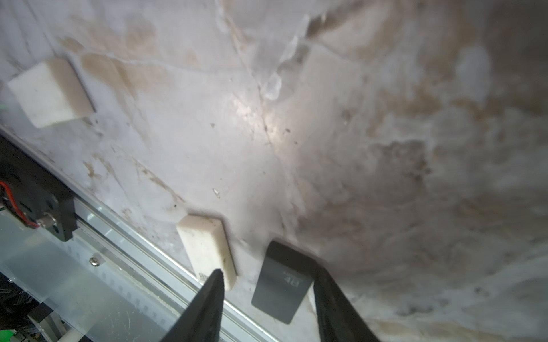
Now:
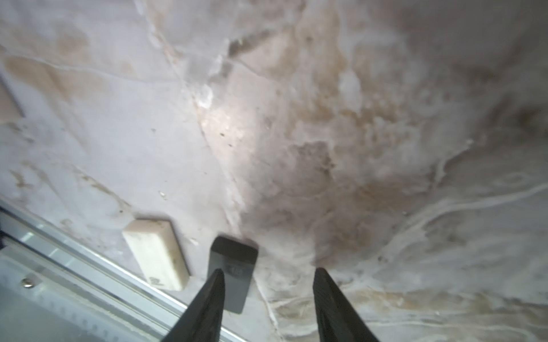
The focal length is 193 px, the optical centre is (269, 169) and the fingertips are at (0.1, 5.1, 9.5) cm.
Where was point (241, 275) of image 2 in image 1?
[296, 286]
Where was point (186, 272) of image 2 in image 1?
[234, 272]
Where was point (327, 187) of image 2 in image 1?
[416, 197]
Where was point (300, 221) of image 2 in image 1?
[372, 234]
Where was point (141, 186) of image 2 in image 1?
[196, 182]
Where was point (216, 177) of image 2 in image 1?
[275, 177]
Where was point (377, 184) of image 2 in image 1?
[493, 198]
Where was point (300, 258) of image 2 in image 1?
[364, 275]
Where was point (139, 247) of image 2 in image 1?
[192, 243]
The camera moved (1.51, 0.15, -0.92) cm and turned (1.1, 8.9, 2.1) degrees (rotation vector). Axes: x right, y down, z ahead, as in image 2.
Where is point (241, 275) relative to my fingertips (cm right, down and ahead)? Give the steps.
Same point in image 1: (296, 286)
Lens distortion: small
Corrected for the turn = (296, 286) rotated by (-1.1, -8.9, -2.1) degrees = (270, 289)
Disparity in x = 270 − 241 = 29 px
Pixels from centre = 270 − 269 = 1 px
Depth = (focal length × move right − pixels from centre × move ahead) / disparity = (193 × 1.51 − 1 × (-0.92)) / 29 = (291.43 − (-0.92)) / 29 = 292.35 / 29 = 10.1 cm
Right of the camera ≈ -1.5 cm
Down from the camera ≈ 5.2 cm
Offset = (right, down, depth) − fingertips = (-1.5, 5.2, 10.1) − (0.1, 5.1, 9.5) = (-1.6, 0.1, 0.6) cm
If I closed now, would that point be between the fingertips? yes
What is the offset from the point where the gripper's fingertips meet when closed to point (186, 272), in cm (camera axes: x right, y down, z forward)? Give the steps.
Same point in image 1: (234, 272)
Lens distortion: small
Corrected for the turn = (234, 272) rotated by (-1.1, -8.9, -2.1) degrees = (205, 283)
Disparity in x = 205 − 186 = 19 px
Pixels from centre = 205 − 269 = -64 px
Depth = (focal length × move right − pixels from centre × move ahead) / disparity = (193 × 1.51 − (-64) × (-0.92)) / 19 = (291.43 − 58.88) / 19 = 232.55 / 19 = 12.2 cm
Right of the camera ≈ -5.3 cm
Down from the camera ≈ 6.0 cm
Offset = (right, down, depth) − fingertips = (-5.3, 6.0, 12.2) − (0.1, 5.1, 9.5) = (-5.4, 0.9, 2.7) cm
If I closed now, would that point be between the fingertips? no
